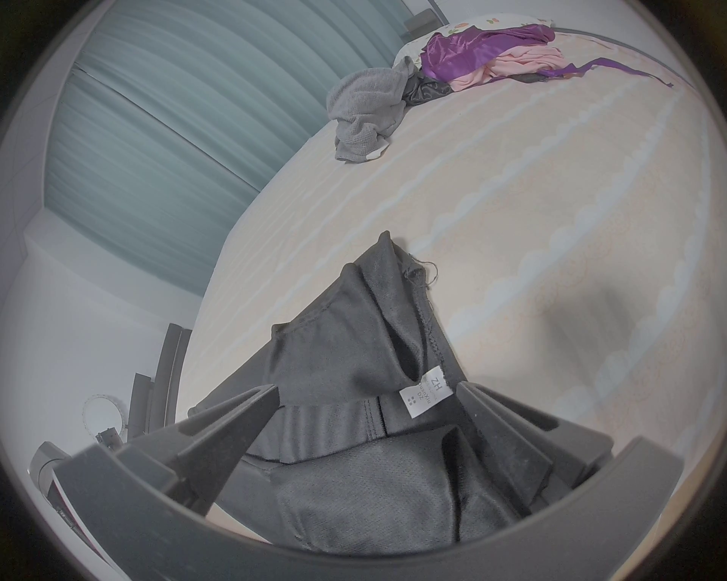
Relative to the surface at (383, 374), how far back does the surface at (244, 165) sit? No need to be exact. 105 centimeters
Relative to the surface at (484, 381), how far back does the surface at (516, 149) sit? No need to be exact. 4 centimeters
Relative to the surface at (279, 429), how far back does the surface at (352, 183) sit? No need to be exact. 12 centimeters
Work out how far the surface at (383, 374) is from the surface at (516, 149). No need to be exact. 23 centimeters
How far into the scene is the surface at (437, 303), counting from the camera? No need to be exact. 13 centimeters
